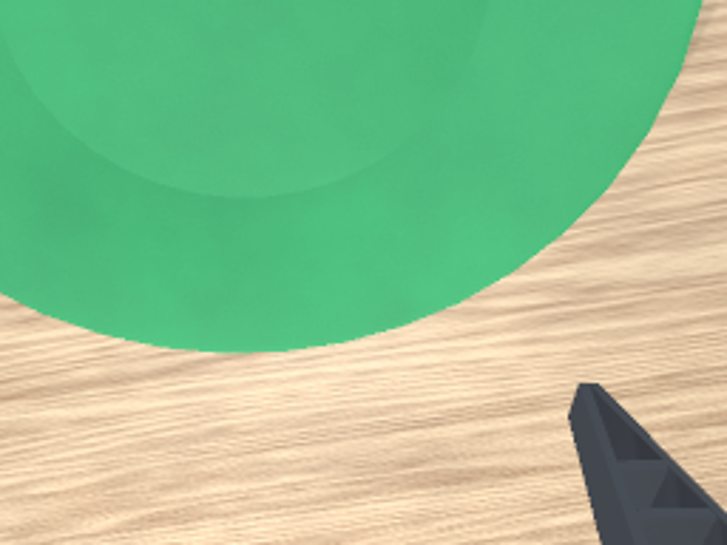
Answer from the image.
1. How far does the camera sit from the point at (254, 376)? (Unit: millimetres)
Maybe 365 millimetres.
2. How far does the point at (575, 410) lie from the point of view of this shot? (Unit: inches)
6.1 inches or so.
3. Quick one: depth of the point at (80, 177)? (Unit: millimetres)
The camera is 288 millimetres from the point at (80, 177).
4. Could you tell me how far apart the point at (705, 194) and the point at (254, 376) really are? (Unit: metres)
My estimate is 0.170 metres.
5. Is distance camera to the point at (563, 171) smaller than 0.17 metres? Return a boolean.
false
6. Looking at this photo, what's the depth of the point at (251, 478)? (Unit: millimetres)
I'd estimate 408 millimetres.
